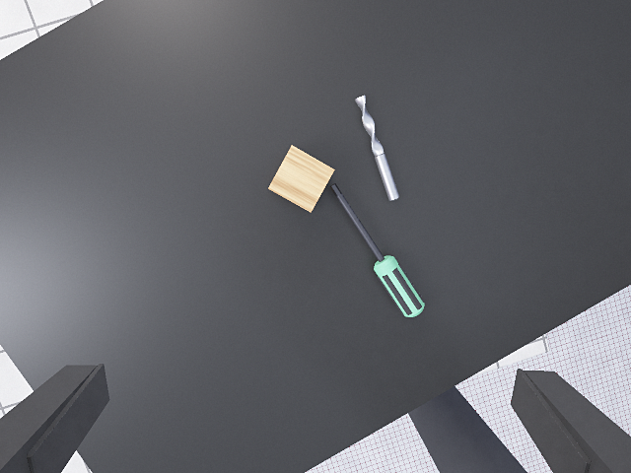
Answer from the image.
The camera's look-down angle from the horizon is 82 deg.
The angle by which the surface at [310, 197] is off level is 0 deg.
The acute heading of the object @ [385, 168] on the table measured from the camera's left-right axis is 70 deg.
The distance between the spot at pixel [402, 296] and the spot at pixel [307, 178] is 5.1 in.
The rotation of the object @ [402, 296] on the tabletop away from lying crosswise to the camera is 56 deg.
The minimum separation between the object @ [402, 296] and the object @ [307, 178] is 0.2 in.
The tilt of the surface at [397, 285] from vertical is 82 deg.
